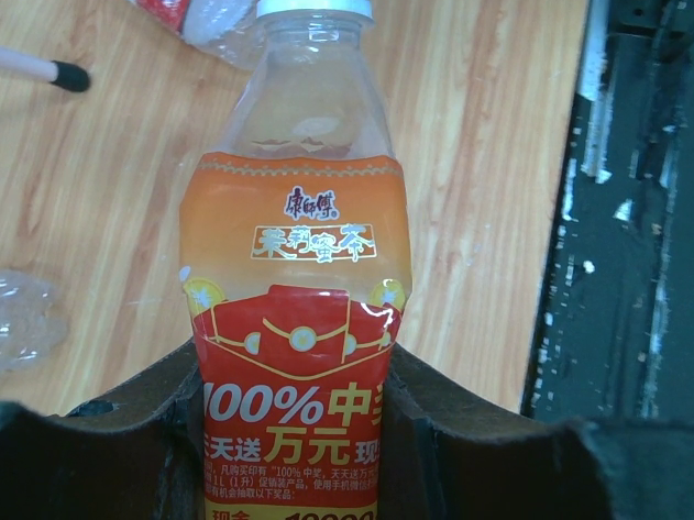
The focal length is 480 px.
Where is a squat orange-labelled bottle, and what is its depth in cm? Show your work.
Pixel: (298, 283)
Edge pixels: (180, 256), (410, 256)
Size in pixels = 410 − 180 = 230 px
Real size ≈ 4.5 cm
Distance from the camera = focal length × real size / size in pixels = 480 × 4.5 / 230 = 9.4 cm
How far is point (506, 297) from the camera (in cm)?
30.6
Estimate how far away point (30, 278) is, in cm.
30.4
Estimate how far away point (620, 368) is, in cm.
29.1
